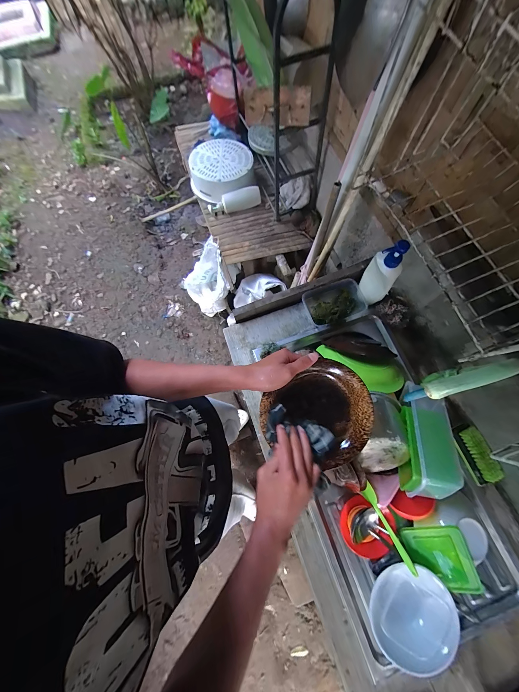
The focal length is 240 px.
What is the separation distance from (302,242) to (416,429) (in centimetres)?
89.1

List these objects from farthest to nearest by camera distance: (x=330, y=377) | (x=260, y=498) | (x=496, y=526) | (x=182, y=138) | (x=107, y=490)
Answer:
(x=182, y=138) → (x=496, y=526) → (x=330, y=377) → (x=260, y=498) → (x=107, y=490)

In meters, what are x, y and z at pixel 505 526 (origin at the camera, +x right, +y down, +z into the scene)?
(0.595, 0.438, 0.576)

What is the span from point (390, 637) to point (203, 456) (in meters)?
0.537

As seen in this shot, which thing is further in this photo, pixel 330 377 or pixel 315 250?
pixel 315 250

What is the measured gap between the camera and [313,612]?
3.857 ft

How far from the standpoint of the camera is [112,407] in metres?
0.262

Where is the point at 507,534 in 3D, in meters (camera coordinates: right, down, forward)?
(0.600, 0.457, 0.576)

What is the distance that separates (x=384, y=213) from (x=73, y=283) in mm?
2105

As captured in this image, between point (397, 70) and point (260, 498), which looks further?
point (397, 70)

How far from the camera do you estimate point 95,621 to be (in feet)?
0.563

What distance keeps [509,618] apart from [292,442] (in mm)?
668

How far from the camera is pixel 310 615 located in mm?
1176

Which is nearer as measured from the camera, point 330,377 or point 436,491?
point 330,377

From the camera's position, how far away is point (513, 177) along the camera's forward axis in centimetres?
43.8

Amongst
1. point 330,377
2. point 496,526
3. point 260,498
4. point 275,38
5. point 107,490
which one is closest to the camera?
point 107,490

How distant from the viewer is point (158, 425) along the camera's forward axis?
1.009ft

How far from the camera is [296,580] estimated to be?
3.833ft

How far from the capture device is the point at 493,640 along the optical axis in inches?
19.85

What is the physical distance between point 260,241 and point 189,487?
3.295ft

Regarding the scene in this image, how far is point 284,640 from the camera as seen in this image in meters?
1.162

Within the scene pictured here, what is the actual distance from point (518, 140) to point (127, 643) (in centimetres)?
85.1

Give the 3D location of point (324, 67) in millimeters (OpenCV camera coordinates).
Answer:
(191, -818, 697)
